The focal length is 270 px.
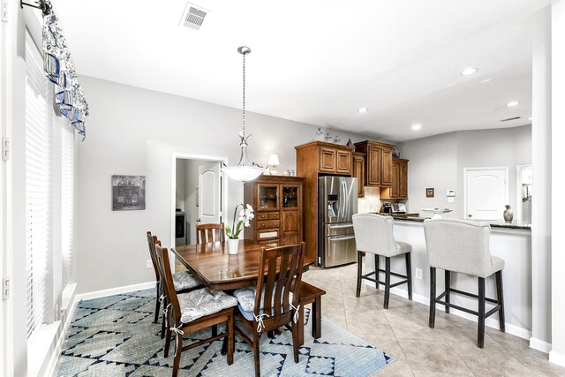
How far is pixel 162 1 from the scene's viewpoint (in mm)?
2104

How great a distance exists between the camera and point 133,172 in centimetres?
369

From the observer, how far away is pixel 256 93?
13.0 feet

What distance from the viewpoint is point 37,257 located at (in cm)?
201

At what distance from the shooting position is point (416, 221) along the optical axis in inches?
130

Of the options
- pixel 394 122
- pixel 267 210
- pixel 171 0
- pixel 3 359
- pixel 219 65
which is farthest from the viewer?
pixel 394 122

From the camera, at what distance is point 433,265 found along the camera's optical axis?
2664 mm

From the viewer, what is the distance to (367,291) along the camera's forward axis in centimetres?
365

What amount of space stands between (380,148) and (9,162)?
6195 millimetres

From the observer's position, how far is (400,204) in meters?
7.16

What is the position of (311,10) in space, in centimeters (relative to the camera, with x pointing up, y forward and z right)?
(148, 221, 24)

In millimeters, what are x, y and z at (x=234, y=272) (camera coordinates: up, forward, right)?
(-655, 2088, -376)

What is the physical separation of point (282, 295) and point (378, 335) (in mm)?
1158

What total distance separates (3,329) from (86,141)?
110 inches

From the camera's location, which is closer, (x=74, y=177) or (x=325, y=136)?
(x=74, y=177)

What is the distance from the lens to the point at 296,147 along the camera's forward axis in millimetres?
5305

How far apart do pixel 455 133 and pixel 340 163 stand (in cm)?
304

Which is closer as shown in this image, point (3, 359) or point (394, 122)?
point (3, 359)

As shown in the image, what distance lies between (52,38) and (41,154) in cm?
91

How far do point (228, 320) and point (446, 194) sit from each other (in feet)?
19.6

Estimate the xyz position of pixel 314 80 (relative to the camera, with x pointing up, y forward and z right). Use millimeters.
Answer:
(1429, 3549, 428)

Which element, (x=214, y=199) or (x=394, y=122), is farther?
(x=394, y=122)

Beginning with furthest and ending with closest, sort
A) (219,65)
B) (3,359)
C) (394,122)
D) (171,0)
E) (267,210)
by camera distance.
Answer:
(394,122) → (267,210) → (219,65) → (171,0) → (3,359)
